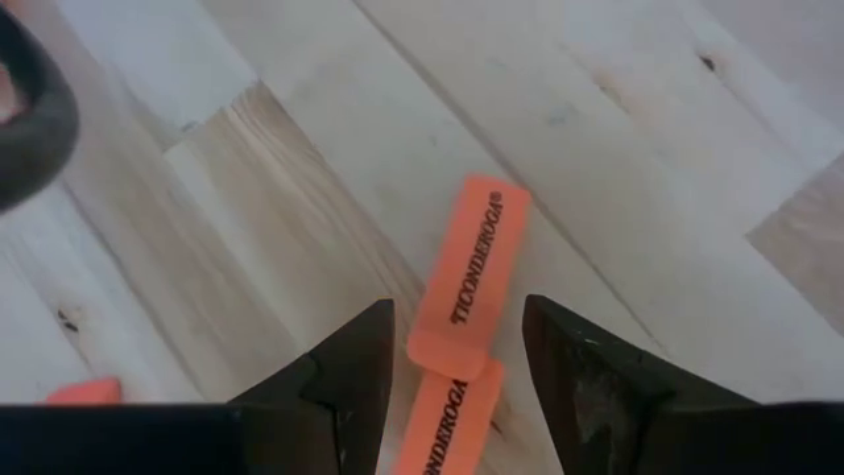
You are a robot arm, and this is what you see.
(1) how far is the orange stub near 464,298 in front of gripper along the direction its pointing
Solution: About 0.008 metres.
